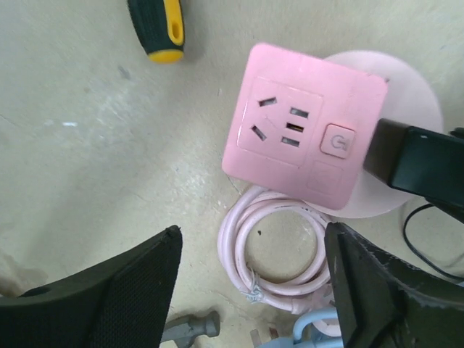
(1) check: width of the pink plug < 3 centimeters? Format: JSON
Solution: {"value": false}
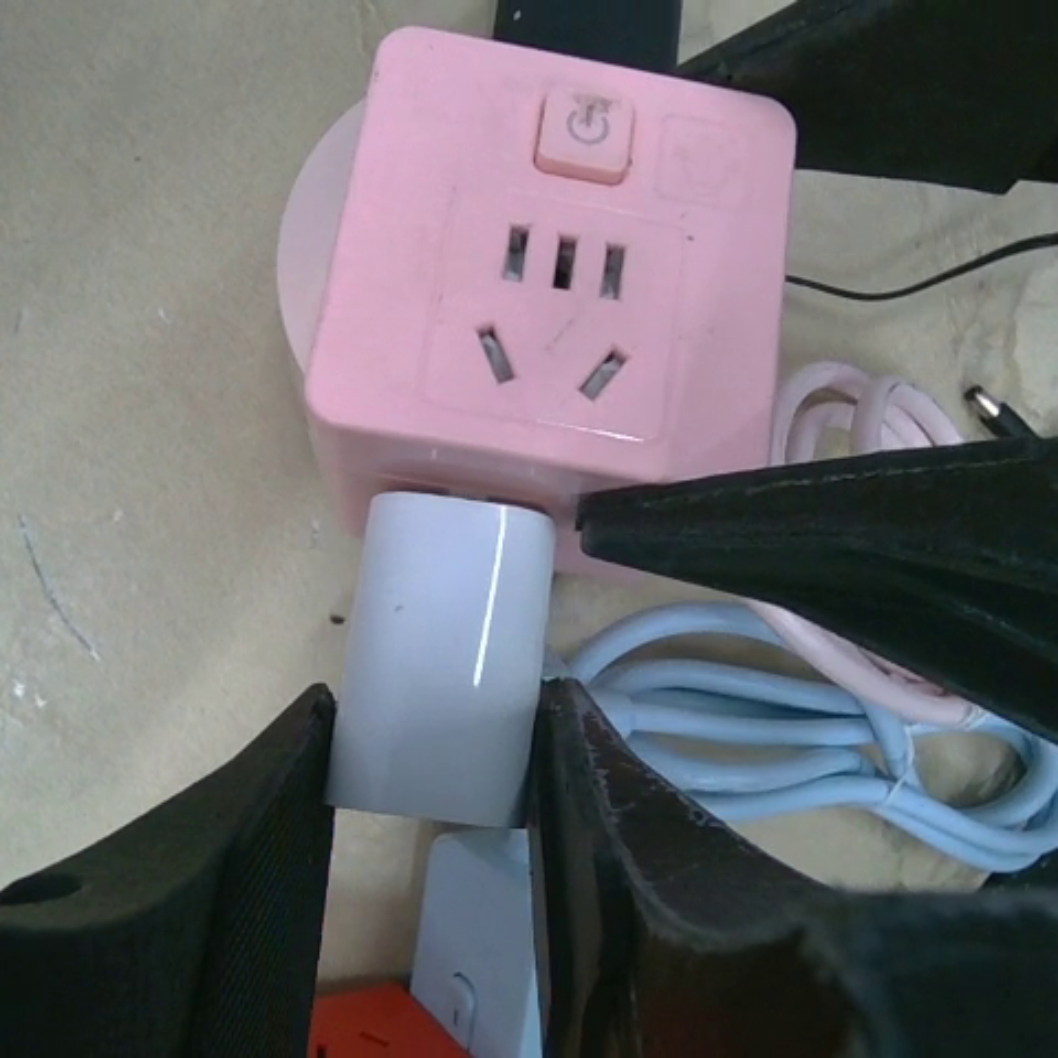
(2) check: width of the pink cube-shaped socket < 10 centimeters? Format: JSON
Solution: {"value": true}
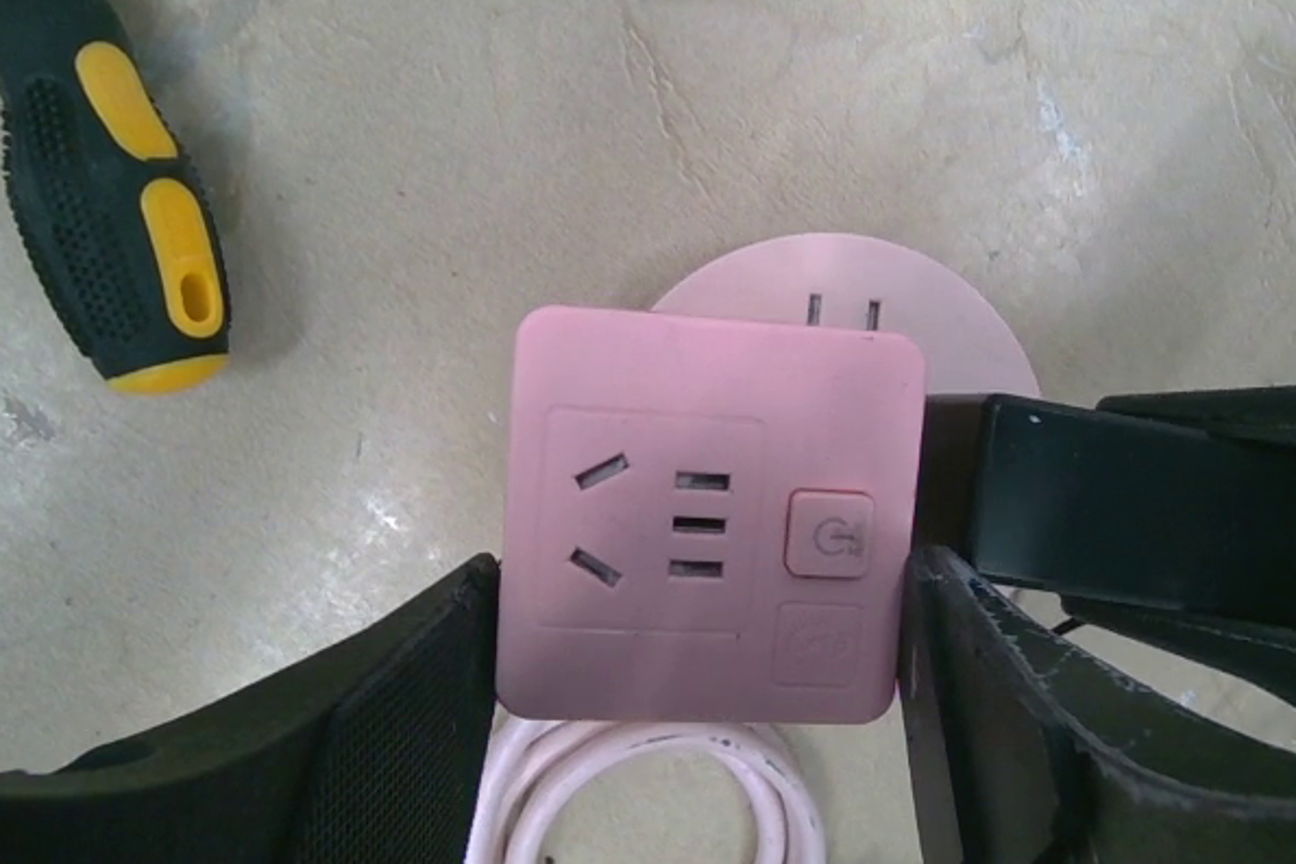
(3) check: width of the pink socket located at (715, 434) < 7 centimeters? Format: JSON
Solution: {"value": true}
